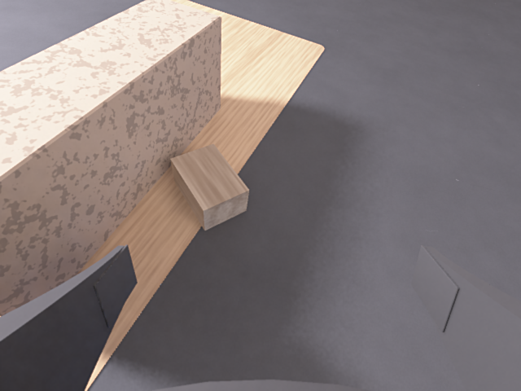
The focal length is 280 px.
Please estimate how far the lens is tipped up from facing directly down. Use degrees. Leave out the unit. 37
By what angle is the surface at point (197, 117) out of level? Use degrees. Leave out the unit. 90
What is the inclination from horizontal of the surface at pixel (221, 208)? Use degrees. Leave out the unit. 90
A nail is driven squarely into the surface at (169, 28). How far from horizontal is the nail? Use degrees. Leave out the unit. 90
